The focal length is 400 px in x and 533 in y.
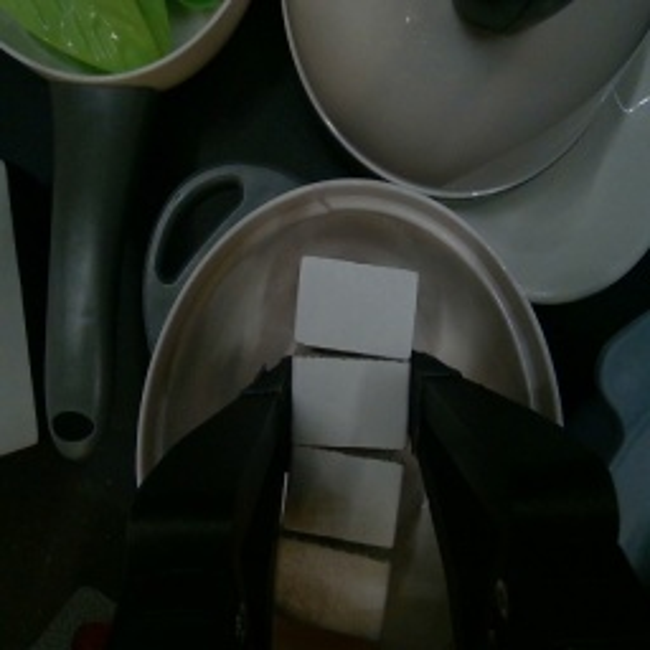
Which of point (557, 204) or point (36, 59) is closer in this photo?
point (36, 59)

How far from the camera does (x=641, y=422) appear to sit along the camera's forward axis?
0.117m

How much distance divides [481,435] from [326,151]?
10.6 cm

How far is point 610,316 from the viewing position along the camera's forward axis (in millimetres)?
161

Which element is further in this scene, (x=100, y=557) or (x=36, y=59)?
(x=100, y=557)

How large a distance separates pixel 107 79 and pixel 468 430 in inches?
5.31

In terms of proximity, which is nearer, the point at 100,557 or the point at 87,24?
the point at 87,24

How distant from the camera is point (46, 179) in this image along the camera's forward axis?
161 mm

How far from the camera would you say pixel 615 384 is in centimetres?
11.7

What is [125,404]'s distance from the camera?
0.537 feet

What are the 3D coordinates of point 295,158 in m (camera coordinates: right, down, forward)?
(-0.011, -0.050, 0.159)

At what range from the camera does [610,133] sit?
15.8 centimetres

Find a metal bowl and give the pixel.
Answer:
(204, 331)

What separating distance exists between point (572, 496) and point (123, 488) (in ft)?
0.530

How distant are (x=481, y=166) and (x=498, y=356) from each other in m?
0.051

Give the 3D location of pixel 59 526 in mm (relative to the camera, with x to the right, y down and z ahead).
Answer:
(-112, 63, 166)

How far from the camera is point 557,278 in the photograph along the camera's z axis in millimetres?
158

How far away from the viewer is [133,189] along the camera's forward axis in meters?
0.136
